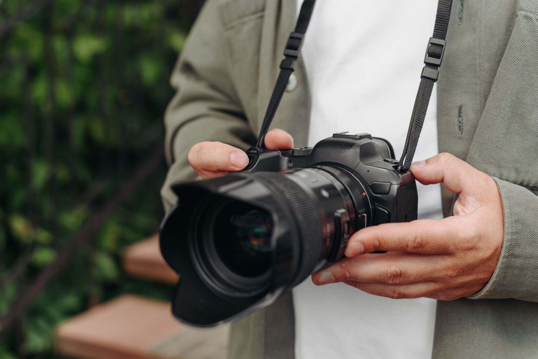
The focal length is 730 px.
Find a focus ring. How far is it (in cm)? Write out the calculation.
Position in the image: (301, 220)
Edges: (284, 174), (314, 267)
Span in pixels = √((314 - 284)² + (267 - 174)²) = 98 px
Actual span ≈ 7.4 cm
Distance from the camera = focal length × actual span / span in pixels = 730 × 7.4 / 98 = 55.1 cm
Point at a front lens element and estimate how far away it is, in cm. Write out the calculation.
Position in the image: (243, 238)
Edges: (234, 202), (253, 276)
Span in pixels = √((253 - 234)² + (276 - 202)²) = 76 px
Actual span ≈ 6.1 cm
Distance from the camera = focal length × actual span / span in pixels = 730 × 6.1 / 76 = 58.6 cm
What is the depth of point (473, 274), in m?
0.591
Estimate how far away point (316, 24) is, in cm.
70.6
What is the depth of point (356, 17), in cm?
67.8
